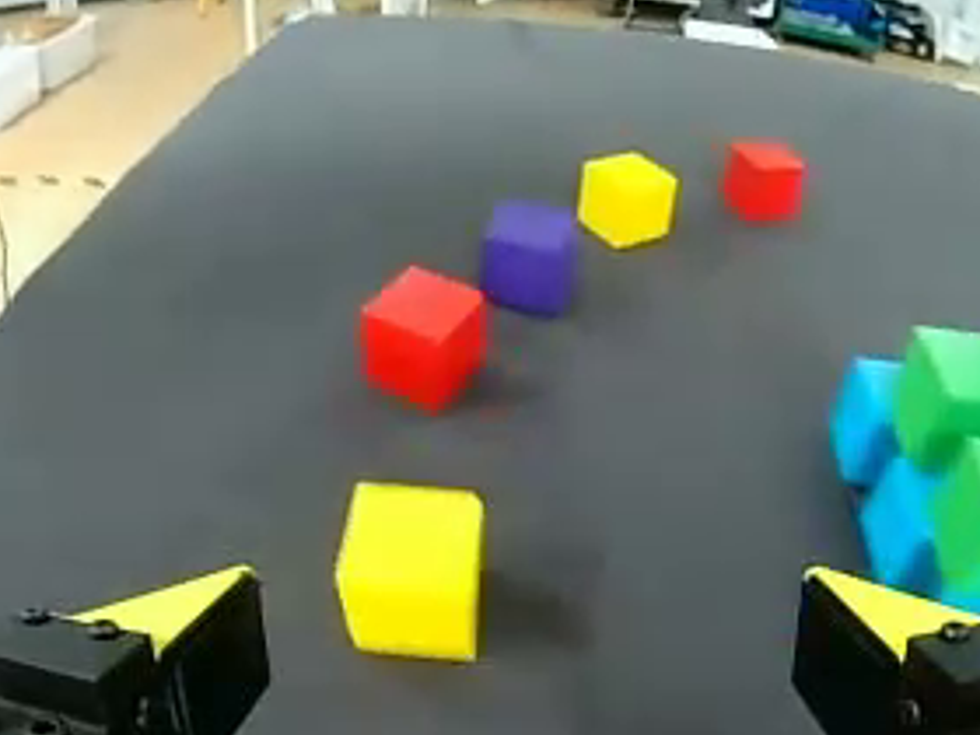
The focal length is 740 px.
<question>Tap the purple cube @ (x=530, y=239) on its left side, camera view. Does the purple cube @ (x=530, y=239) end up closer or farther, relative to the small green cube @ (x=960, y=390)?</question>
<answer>closer</answer>
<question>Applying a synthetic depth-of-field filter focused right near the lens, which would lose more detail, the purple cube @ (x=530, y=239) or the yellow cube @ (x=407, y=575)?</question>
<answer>the purple cube</answer>
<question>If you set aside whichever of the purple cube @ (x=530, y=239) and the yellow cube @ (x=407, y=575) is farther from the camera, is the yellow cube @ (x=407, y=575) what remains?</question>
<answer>yes</answer>
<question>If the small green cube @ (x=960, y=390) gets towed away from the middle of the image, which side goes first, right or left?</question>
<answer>right</answer>
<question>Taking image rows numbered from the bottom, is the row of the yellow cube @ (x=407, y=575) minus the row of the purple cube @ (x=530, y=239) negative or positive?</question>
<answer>negative</answer>
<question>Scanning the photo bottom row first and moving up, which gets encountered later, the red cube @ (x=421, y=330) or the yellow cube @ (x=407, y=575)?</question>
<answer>the red cube</answer>
